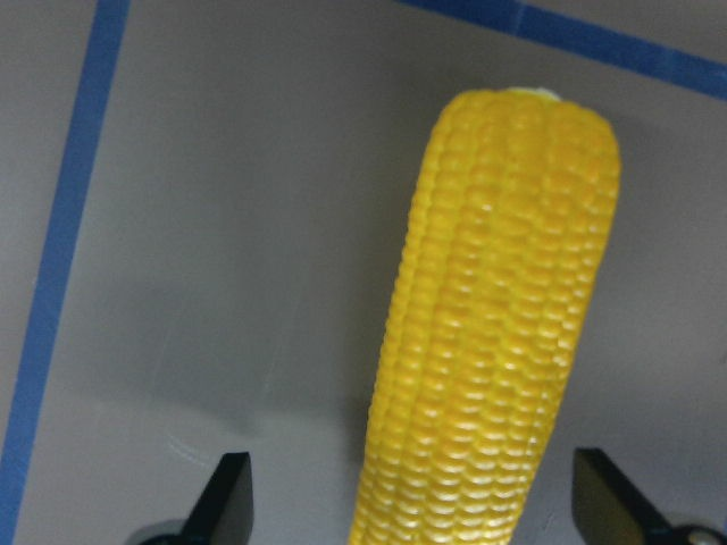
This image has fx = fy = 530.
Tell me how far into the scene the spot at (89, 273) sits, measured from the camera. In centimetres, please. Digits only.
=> 16.7
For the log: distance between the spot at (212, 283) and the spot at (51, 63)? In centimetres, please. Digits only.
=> 8.2
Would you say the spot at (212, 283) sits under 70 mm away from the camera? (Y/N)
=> N
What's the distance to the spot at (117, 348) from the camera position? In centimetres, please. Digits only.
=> 17.0
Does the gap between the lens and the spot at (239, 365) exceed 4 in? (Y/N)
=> Y
